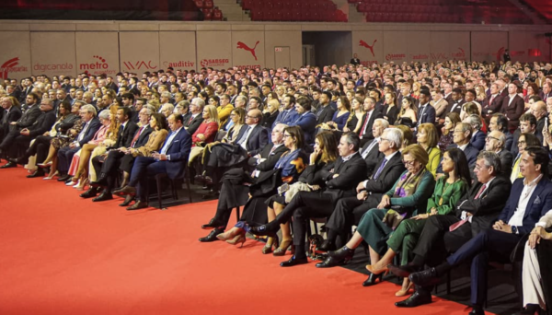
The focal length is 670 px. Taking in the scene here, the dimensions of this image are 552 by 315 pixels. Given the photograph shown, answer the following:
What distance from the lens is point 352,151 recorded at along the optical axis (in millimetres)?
6238

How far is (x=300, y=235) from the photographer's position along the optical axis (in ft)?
19.5

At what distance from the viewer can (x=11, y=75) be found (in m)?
20.3

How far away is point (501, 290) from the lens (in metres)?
5.12

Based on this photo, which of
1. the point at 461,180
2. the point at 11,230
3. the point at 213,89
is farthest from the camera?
the point at 213,89

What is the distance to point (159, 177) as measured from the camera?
27.6ft

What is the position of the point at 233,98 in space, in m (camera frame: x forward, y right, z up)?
(13.45, -0.86, 1.20)

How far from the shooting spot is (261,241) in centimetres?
685

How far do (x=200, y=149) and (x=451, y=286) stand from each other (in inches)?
188

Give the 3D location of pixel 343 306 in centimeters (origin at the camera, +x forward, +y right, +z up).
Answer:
(489, 50, -109)

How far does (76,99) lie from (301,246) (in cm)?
846

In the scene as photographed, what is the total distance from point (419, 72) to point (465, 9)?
501 inches

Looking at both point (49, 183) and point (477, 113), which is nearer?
point (477, 113)

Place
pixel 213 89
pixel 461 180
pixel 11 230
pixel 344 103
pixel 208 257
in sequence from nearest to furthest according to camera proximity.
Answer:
1. pixel 461 180
2. pixel 208 257
3. pixel 11 230
4. pixel 344 103
5. pixel 213 89

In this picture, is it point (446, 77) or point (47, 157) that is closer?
point (47, 157)

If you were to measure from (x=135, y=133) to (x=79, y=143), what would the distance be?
1.20m

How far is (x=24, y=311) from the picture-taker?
5.12 meters

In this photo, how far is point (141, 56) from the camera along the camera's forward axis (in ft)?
74.2

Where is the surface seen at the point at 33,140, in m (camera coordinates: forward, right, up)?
(11.34, -4.13, 0.29)

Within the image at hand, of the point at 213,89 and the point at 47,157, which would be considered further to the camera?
the point at 213,89

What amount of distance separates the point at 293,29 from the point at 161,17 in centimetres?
554

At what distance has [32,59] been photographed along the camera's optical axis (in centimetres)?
2069

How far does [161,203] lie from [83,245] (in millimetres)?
1813
